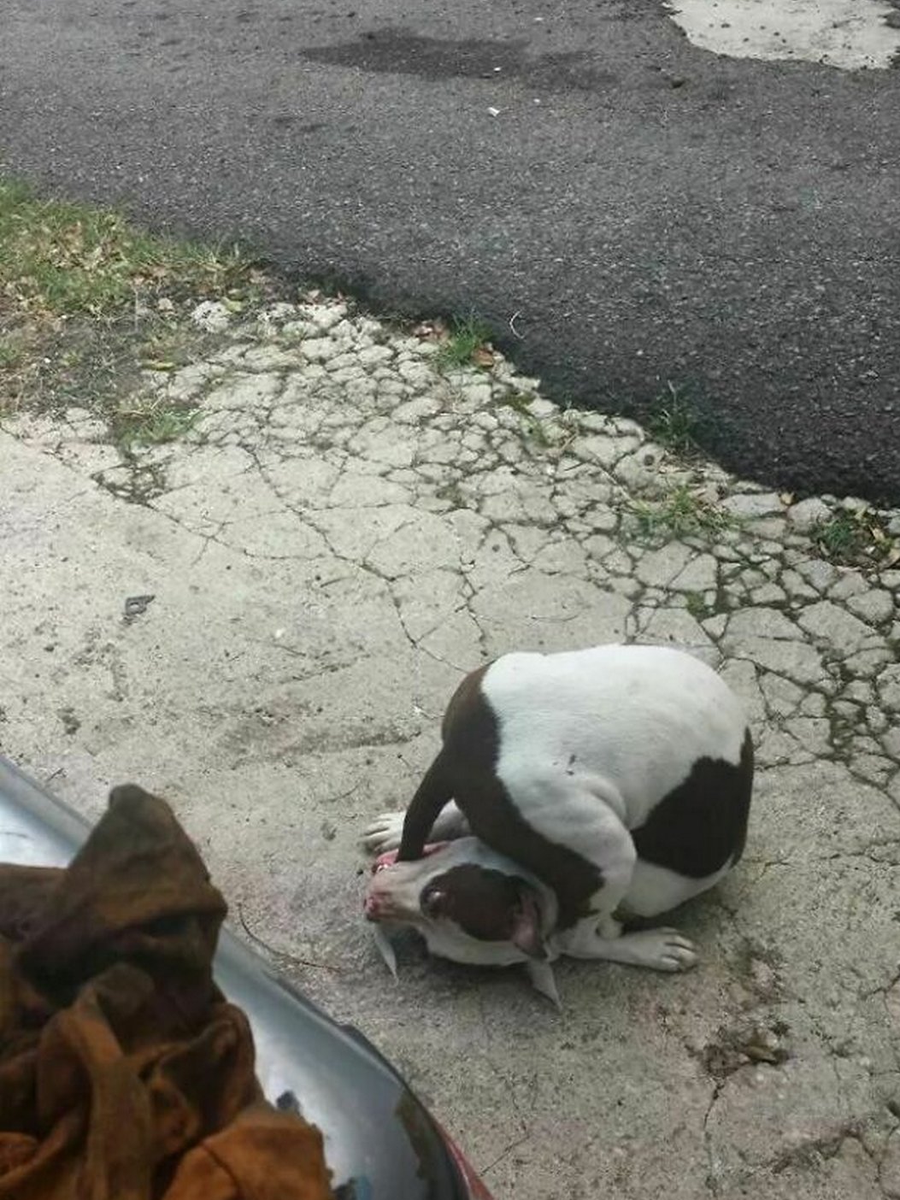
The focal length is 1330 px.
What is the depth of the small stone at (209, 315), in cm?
448.4
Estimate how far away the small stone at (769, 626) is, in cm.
335.2
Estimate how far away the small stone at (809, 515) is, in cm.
360.7
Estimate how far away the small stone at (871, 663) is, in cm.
323.8
